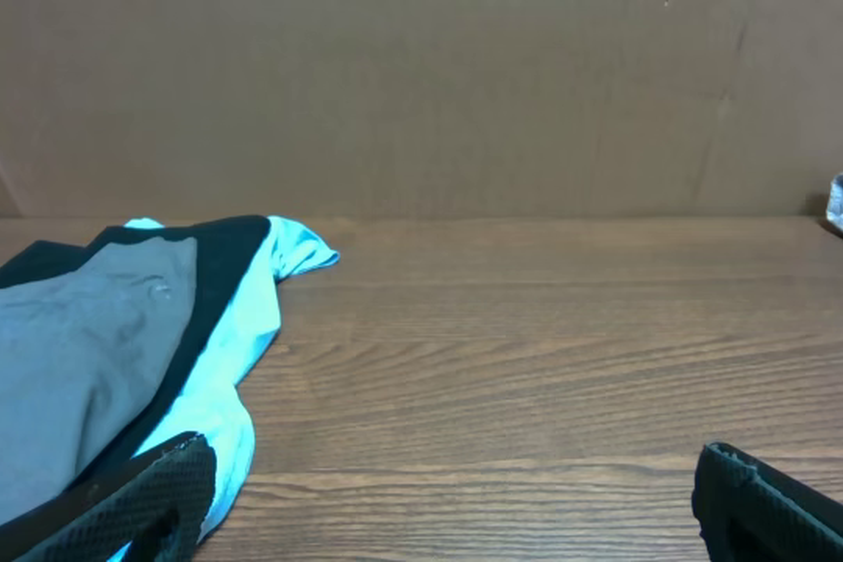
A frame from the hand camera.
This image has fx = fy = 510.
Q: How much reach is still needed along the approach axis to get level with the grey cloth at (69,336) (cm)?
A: ~19.3 cm
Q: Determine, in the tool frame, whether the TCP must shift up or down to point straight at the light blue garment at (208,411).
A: down
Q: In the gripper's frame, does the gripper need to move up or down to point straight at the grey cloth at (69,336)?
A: down
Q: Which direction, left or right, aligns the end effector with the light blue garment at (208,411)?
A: left
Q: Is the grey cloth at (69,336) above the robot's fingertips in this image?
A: yes
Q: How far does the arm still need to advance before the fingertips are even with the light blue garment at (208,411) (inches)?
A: ~7.0 in
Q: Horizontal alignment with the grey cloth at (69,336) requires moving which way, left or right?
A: left
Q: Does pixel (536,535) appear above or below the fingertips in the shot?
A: below
